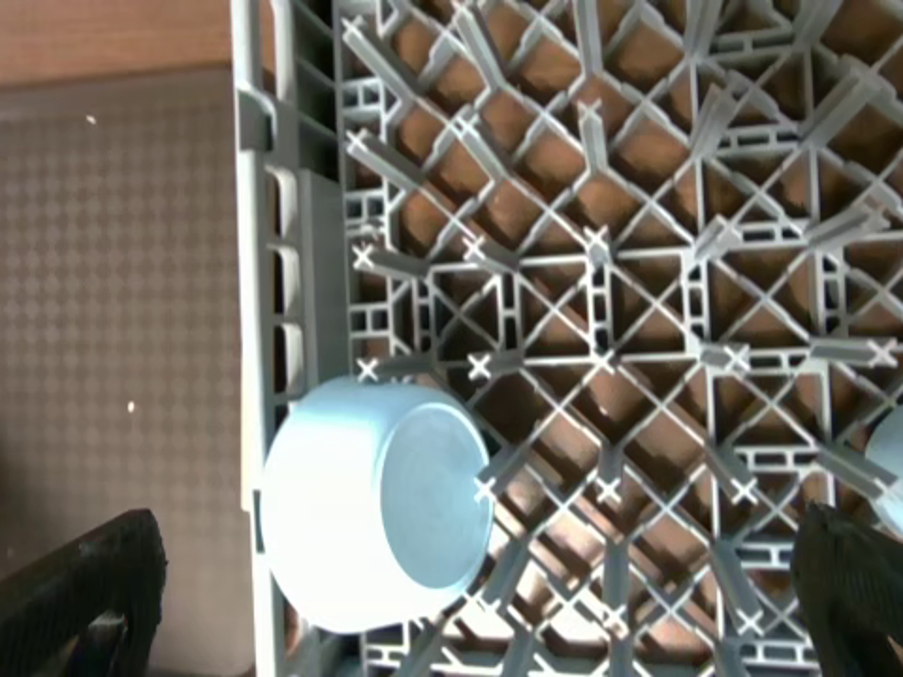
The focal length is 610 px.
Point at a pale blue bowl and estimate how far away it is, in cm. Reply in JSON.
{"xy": [379, 497], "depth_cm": 23.8}
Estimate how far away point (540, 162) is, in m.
0.343
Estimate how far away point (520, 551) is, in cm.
31.8
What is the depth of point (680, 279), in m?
0.315
